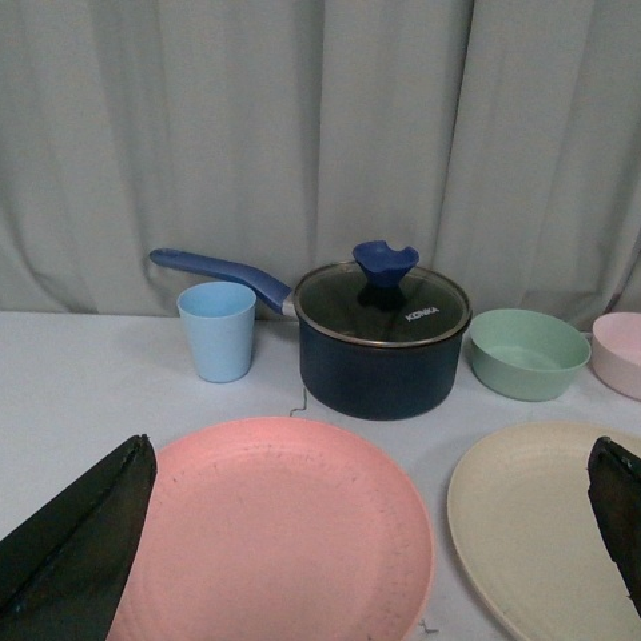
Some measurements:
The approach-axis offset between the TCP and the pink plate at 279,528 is 7.5 inches.
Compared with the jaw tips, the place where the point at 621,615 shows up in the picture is lower.
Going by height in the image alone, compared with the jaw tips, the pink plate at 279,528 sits lower.
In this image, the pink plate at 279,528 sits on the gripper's left.
